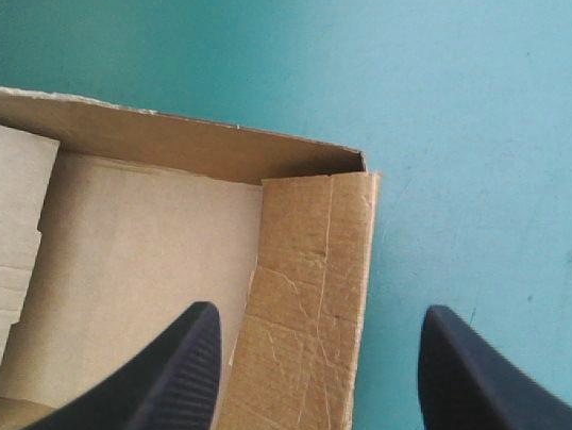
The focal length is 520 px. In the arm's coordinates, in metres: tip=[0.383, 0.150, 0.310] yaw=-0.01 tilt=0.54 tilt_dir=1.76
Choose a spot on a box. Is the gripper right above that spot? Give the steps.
Box: at (169, 212)
Going straight down, the gripper lands at: (353, 310)
Offset right in the image ≈ -0.124 m
Offset up in the image ≈ 0.063 m
Image right, in the arm's axes = (cos(yaw), sin(yaw)) = (cos(-0.01), sin(-0.01)) = (1.000, -0.010)
Image up, in the arm's axes = (-sin(yaw), cos(yaw)) = (0.010, 1.000)
Move = offset right · image right + offset up · image up = -0.124 · (1.000, -0.010) + 0.063 · (0.010, 1.000) = (-0.123, 0.064) m
Goal = tip + move = (0.383, 0.150) + (-0.123, 0.064) = (0.260, 0.214) m
Length of the move = √((-0.123)² + 0.064²) = 0.139 m
Lined up (within 0.02 m)? 0.139 ≥ 0.02, so no
